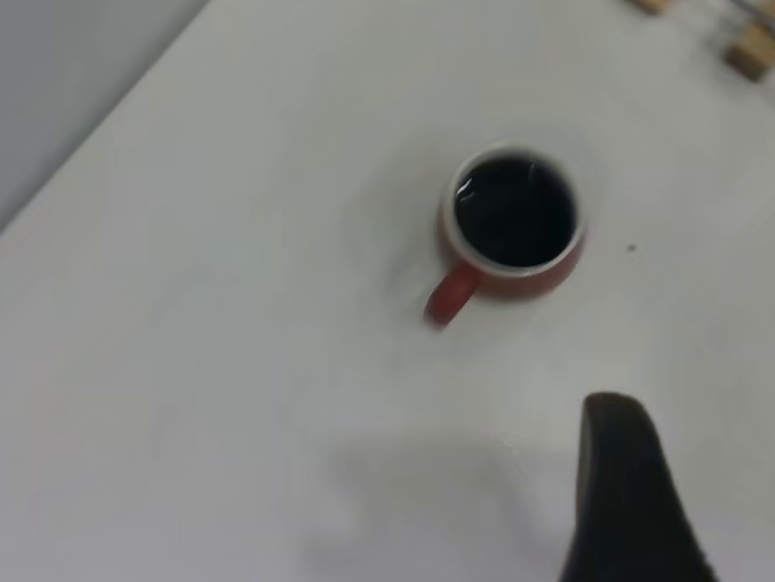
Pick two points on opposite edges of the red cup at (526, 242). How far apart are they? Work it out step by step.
Physical span ≈ 8.1 cm
Endpoints: (439, 230), (580, 250)
Span in the image = √((580 - 439)² + (250 - 230)²) = 142 px
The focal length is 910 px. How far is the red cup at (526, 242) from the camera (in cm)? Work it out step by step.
Distance from the camera = focal length · physical span / span in the image = 910 · 8.1 / 142 = 51.9 cm
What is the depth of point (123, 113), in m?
0.645
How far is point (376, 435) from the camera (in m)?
0.597
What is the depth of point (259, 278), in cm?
61.9
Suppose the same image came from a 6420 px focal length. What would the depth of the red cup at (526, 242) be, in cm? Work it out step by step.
Distance from the camera = focal length · physical span / span in the image = 6420 · 8.1 / 142 = 366.2 cm
